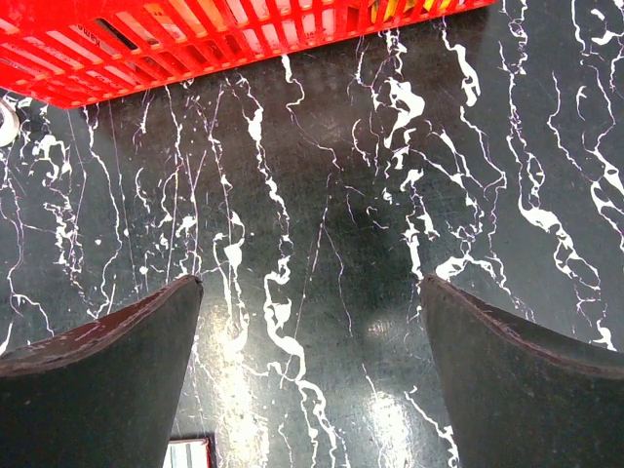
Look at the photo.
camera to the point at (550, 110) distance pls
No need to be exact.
approximately 301 mm
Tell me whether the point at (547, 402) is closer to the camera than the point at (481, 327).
yes
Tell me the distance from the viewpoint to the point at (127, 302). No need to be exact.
approximately 323 mm
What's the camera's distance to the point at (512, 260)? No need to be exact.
approximately 296 mm
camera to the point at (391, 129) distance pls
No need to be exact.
approximately 312 mm
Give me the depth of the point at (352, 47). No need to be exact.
approximately 319 mm
